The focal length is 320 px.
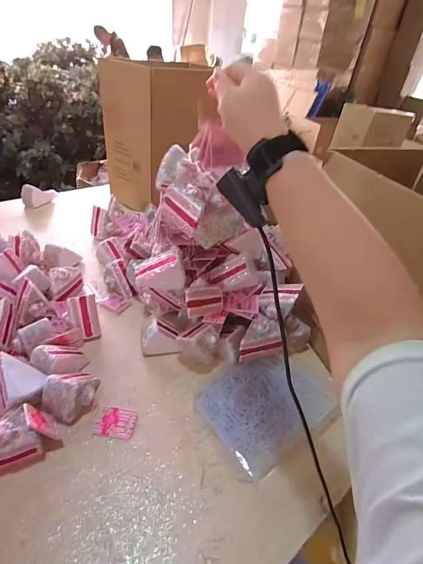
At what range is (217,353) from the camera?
58.9 cm

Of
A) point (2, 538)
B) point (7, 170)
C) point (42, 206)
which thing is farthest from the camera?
point (7, 170)

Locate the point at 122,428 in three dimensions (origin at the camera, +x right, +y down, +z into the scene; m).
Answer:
(-0.137, 0.225, 0.487)

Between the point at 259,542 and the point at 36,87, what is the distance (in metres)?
2.66

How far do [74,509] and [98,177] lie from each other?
1.50 m

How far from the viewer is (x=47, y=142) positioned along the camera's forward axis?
2.08m

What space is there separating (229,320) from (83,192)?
79.3 centimetres

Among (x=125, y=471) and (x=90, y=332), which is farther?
(x=90, y=332)

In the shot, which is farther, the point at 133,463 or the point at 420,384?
the point at 133,463

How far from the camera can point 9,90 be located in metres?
2.10

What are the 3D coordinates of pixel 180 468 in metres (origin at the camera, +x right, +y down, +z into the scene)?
(-0.044, 0.268, 0.455)

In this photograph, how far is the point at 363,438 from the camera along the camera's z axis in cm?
22.5

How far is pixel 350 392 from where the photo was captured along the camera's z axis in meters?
0.24

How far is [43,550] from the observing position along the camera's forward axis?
0.37 meters

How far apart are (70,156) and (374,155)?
204.6cm

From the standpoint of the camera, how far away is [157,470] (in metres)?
0.45

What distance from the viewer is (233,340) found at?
58.3 cm

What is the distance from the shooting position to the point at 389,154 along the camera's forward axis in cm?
83.8

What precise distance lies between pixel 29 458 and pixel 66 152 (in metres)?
2.22

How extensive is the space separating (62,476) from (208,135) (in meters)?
0.49

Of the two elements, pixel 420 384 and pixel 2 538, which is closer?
pixel 420 384

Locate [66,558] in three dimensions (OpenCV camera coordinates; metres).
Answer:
(-0.167, 0.320, 0.367)

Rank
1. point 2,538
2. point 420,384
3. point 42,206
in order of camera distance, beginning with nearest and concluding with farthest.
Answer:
point 420,384
point 2,538
point 42,206
